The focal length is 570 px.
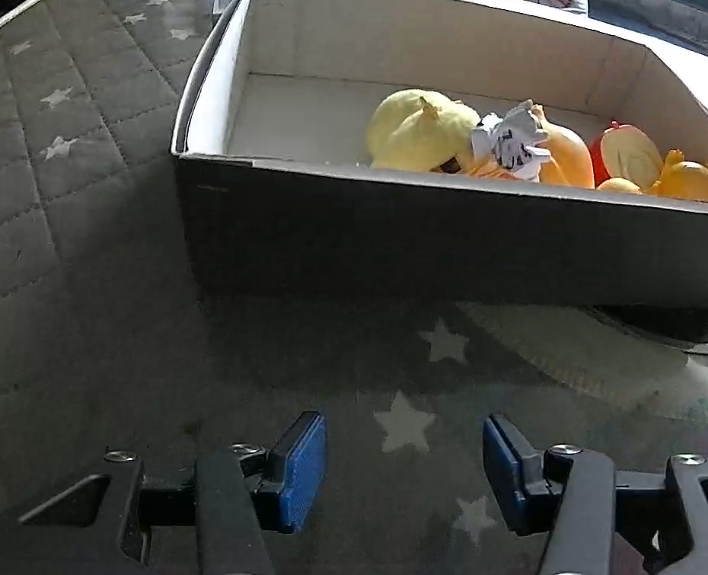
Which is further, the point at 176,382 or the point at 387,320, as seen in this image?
the point at 387,320

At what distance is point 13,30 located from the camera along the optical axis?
0.430 meters

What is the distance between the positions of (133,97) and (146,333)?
0.654 ft

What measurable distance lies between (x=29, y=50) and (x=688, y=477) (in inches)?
20.52

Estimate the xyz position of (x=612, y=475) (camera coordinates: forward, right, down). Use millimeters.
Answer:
(89, 45, 34)

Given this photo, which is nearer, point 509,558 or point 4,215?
point 509,558

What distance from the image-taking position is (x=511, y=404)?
21.7 centimetres

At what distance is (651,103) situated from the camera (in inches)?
13.11

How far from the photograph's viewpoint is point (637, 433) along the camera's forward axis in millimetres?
210

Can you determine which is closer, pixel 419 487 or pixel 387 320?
pixel 419 487

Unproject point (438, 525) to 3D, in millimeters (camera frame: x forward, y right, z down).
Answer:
(182, 28, 82)

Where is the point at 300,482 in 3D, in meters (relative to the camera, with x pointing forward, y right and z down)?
(0.113, -0.012, 0.040)

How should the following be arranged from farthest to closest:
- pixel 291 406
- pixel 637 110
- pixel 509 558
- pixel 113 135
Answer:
pixel 637 110, pixel 113 135, pixel 291 406, pixel 509 558

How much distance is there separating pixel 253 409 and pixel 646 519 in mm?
150

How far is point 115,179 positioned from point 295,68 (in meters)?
0.138

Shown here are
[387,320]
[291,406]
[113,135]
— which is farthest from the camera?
[113,135]

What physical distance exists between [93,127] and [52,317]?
15.2cm

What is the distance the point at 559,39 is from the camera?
1.099ft

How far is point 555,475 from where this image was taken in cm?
10.3

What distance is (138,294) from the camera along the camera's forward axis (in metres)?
0.238

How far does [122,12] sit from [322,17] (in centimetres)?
24.9

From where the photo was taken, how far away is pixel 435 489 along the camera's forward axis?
0.191 metres

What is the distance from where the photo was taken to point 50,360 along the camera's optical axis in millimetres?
212
